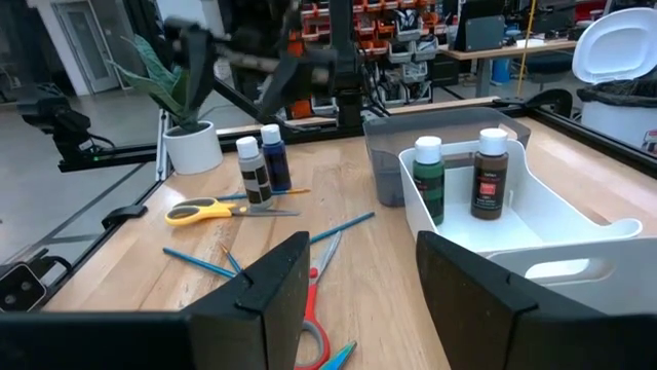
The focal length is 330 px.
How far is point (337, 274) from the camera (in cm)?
33.3
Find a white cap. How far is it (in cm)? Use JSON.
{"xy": [427, 143], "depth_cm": 34.9}
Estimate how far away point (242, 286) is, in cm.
6.7
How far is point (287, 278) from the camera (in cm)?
7.3
